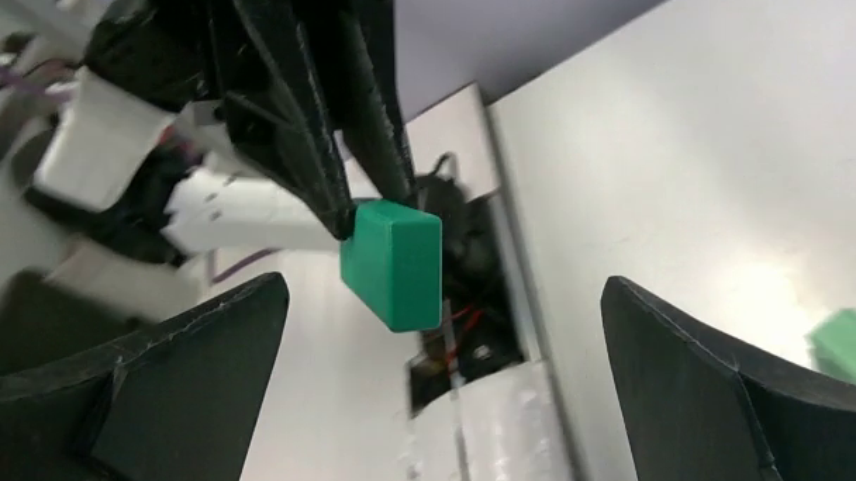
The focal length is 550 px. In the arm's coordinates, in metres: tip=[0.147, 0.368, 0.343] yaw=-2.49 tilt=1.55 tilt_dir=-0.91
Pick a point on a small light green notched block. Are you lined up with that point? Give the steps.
Small light green notched block: pixel (392, 252)
Where the gripper would land if lowered vertically: (441, 287)
Error right in the image ≈ -0.003 m
Error up in the image ≈ 0.002 m
Image right, in the arm's axes = (cos(yaw), sin(yaw)) = (cos(-2.49), sin(-2.49)) = (-0.795, -0.606)
Image up, in the arm's axes = (-sin(yaw), cos(yaw)) = (0.606, -0.795)
Move = error right · image right + error up · image up = -0.003 · (-0.795, -0.606) + 0.002 · (0.606, -0.795) = (0.004, 0.000) m
Goal = tip + move = (0.147, 0.368) + (0.004, 0.000) = (0.151, 0.368) m
Distance to move = √(0.004² + 0.000²) = 0.004 m
Lined up (within 0.02 m)? 0.004 < 0.02, so yes
